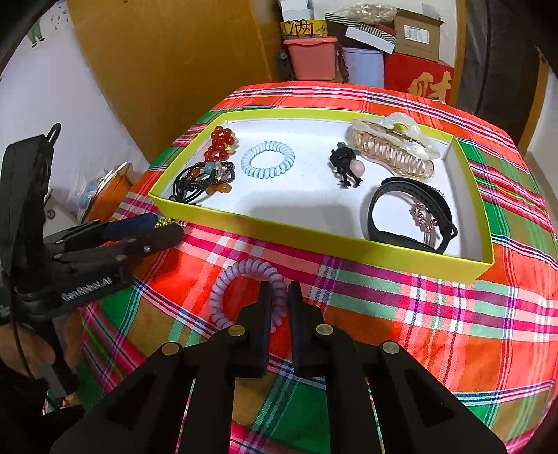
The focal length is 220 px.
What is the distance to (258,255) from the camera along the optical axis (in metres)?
0.156

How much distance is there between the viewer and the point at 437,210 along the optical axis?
0.116m

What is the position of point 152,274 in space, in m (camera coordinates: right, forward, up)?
(-0.110, 0.164, -0.035)

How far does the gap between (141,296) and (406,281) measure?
207 millimetres

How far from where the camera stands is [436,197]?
117 millimetres

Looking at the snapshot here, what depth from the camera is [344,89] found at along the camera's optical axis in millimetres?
289

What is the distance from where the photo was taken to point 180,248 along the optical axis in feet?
0.569

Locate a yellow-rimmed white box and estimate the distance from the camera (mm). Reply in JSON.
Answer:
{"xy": [314, 234], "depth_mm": 124}

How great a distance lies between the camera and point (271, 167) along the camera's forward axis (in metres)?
0.193

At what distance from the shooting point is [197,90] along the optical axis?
0.633 m

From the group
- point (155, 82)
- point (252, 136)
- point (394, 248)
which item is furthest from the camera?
point (155, 82)

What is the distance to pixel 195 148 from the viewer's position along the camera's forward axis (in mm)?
214

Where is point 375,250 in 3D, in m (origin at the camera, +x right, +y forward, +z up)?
(0.057, 0.116, -0.009)

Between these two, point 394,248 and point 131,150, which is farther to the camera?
point 131,150

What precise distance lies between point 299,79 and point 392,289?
3.117ft

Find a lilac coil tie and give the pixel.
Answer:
(230, 279)

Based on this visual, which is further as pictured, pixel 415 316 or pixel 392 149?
pixel 392 149

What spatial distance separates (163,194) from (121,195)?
73.5 cm

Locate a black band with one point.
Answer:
(412, 213)

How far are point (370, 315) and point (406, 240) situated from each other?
0.172 ft
